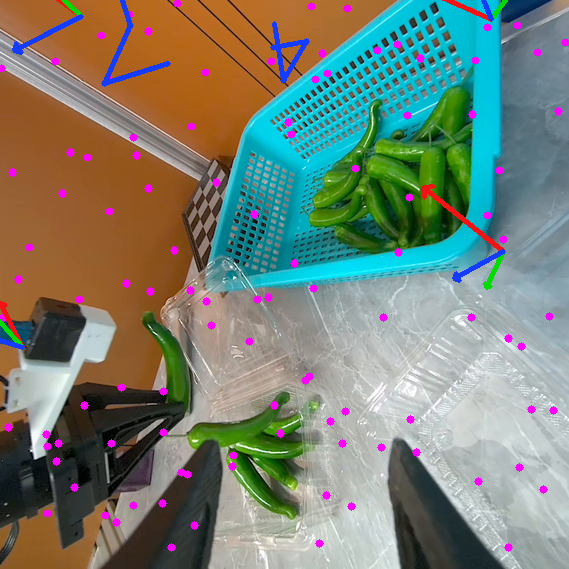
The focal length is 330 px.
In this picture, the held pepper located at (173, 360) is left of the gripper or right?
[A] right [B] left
[B]
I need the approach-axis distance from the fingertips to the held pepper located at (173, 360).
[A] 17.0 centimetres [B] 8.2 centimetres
[A]
